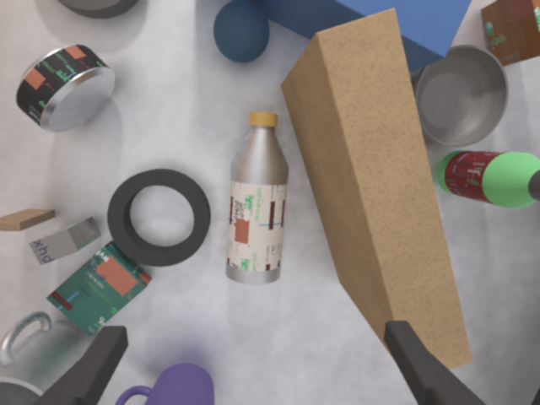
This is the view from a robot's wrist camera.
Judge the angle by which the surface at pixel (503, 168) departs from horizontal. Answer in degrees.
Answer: 62
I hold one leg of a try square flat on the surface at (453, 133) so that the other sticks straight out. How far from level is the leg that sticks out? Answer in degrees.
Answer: 52
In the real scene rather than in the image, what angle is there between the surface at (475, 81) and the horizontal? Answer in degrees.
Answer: 35
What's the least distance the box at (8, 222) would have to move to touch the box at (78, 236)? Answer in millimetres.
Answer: 14
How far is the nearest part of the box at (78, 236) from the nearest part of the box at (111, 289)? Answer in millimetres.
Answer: 12
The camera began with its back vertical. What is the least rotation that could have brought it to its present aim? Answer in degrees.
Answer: 79
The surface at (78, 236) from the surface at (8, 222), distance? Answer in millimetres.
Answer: 59
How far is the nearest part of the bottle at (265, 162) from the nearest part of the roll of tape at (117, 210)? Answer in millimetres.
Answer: 22
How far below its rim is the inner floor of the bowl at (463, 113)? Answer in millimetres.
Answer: 29
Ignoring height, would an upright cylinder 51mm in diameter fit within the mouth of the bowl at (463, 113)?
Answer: yes
